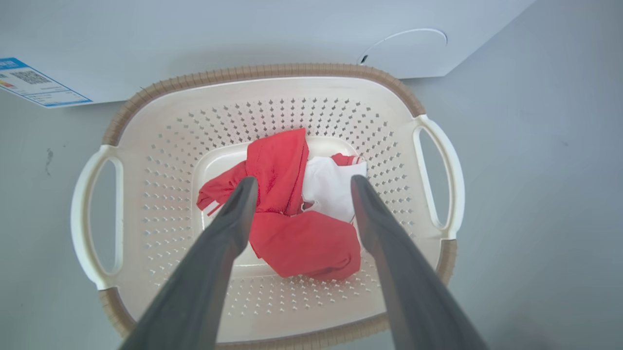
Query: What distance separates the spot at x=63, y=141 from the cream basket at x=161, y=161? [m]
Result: 0.219
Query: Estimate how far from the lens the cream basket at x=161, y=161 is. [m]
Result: 0.281
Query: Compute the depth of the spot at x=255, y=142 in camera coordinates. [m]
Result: 0.339
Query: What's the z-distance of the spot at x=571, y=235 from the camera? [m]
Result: 0.386
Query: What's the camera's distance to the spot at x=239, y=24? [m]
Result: 0.233
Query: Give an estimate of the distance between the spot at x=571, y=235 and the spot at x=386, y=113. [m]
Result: 0.419
